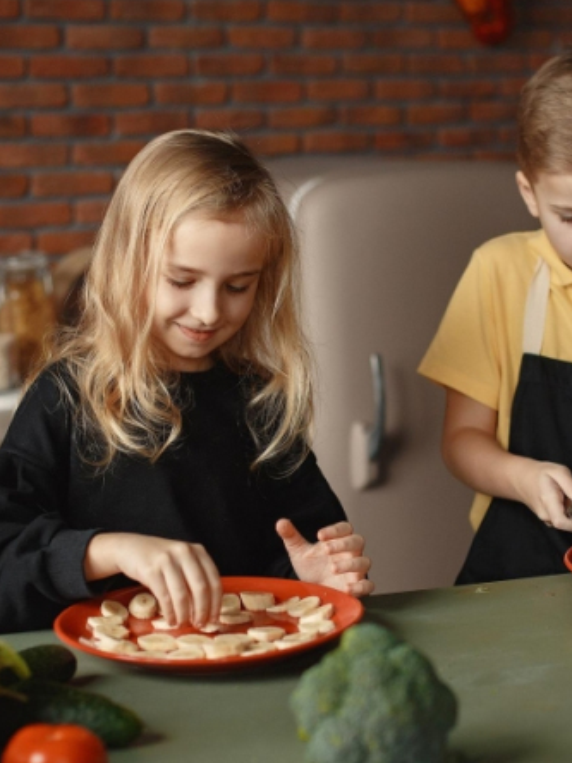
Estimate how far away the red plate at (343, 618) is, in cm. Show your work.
Edge pixels: (58, 638), (365, 605)
True size ≈ 35.6 cm
Apparent size = √((365 − 58)² + (638 − 605)²) = 309 px
Focal length ≈ 1300 px
Distance = focal length × true size / apparent size = 1300 × 35.6 / 309 = 149.8 cm
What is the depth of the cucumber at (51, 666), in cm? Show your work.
Edge pixels: (18, 654), (77, 662)
True size ≈ 6.0 cm
Apparent size = √((77 − 18)² + (662 − 654)²) = 60 px
Distance = focal length × true size / apparent size = 1300 × 6.0 / 60 = 130.0 cm
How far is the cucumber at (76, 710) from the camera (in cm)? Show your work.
Edge pixels: (24, 691), (141, 735)
True size ≈ 11.6 cm
Apparent size = √((141 − 24)² + (735 − 691)²) = 125 px
Distance = focal length × true size / apparent size = 1300 × 11.6 / 125 = 120.6 cm
